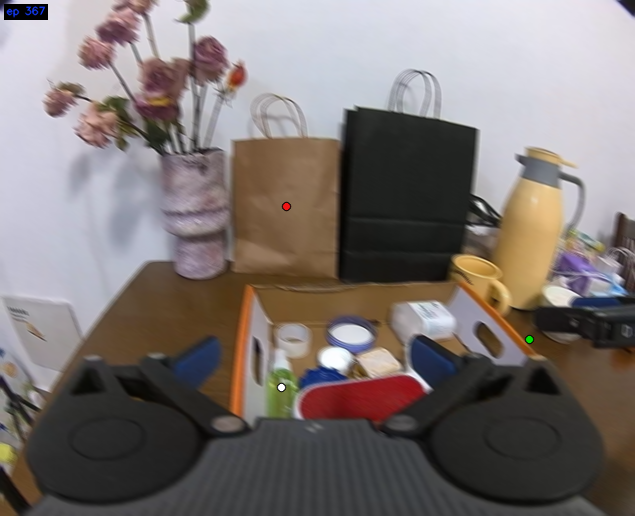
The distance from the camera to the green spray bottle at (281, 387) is 28cm.
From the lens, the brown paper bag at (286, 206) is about 54cm away.
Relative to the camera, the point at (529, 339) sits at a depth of 40cm.
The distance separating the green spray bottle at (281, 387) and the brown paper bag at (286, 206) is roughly 35cm.
